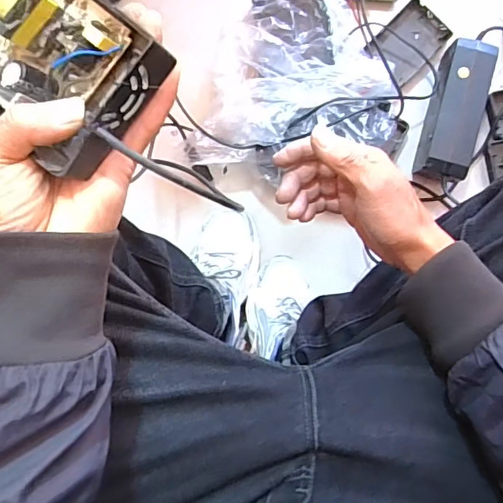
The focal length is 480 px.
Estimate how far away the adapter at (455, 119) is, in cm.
77.1
